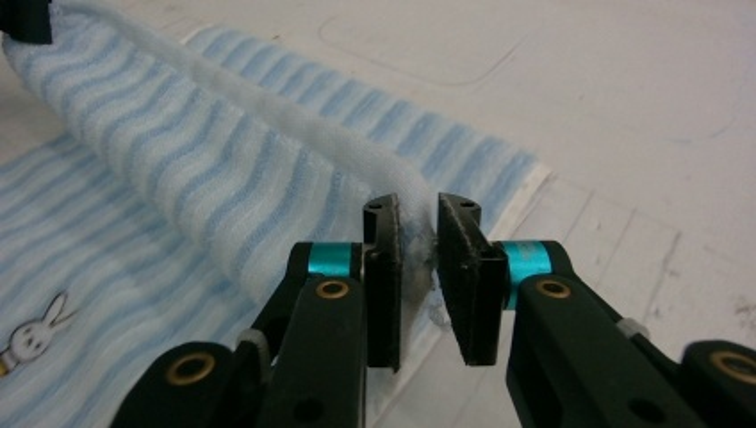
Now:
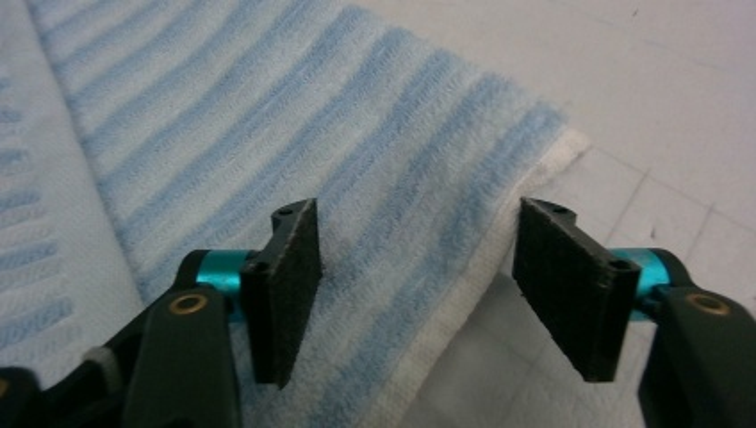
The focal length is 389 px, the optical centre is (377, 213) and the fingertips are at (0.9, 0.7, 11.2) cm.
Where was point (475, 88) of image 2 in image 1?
[481, 144]
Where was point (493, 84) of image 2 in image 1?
[492, 142]
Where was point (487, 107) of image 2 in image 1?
[489, 155]
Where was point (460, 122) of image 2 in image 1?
[475, 164]
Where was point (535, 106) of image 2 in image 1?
[517, 153]
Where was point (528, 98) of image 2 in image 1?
[513, 149]
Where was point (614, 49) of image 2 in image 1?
[568, 119]
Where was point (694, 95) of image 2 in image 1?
[621, 145]
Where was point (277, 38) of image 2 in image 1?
[355, 119]
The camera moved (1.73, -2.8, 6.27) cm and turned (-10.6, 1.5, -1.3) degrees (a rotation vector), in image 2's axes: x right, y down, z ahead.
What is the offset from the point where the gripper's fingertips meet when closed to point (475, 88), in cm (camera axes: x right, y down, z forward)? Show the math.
Match in image 1: (481, 144)
Lens distortion: small
Corrected for the turn = (481, 144) rotated by (10.6, -1.5, 1.3) degrees = (478, 70)
Shift in y = 70 - 88 = -18 px
Pixels from centre = 70 - 213 = -143 px
Depth = (focal length * move down - pixels from centre * move ahead) / shift = (389 * (-2.8) - (-143) * 6.27) / (-18) = (-1089.2 - (-896.61)) / (-18) = -192.59 / (-18) = 10.7 cm
Right of the camera = (x - centre x) * depth / focal length = (475 - 377) * 10.7 / 389 = 2.7 cm
Down from the camera = (y - centre y) * depth / focal length = (88 - 213) * 10.7 / 389 = -3.4 cm
Offset = (right, down, depth) - fingertips = (2.7, -3.4, 10.7) - (0.9, 0.7, 11.2) = (1.8, -4.1, -0.5) cm
Would the fingertips close on that exact spot? no
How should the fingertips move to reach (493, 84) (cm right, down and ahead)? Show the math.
Match in image 1: (492, 142)
Lens distortion: small
Corrected for the turn = (492, 142) rotated by (10.6, -1.5, 1.3) degrees = (489, 68)
Shift in y = 68 - 84 = -16 px
Pixels from centre = 68 - 213 = -145 px
Depth = (focal length * move down - pixels from centre * move ahead) / shift = (389 * (-2.8) - (-145) * 6.27) / (-16) = (-1089.2 - (-909.15)) / (-16) = -180.05 / (-16) = 11.3 cm
Right of the camera = (x - centre x) * depth / focal length = (493 - 377) * 11.3 / 389 = 3.4 cm
Down from the camera = (y - centre y) * depth / focal length = (84 - 213) * 11.3 / 389 = -3.7 cm
Offset = (right, down, depth) - fingertips = (3.4, -3.7, 11.3) - (0.9, 0.7, 11.2) = (2.5, -4.4, 0.1) cm
Would the fingertips close on that exact spot? no
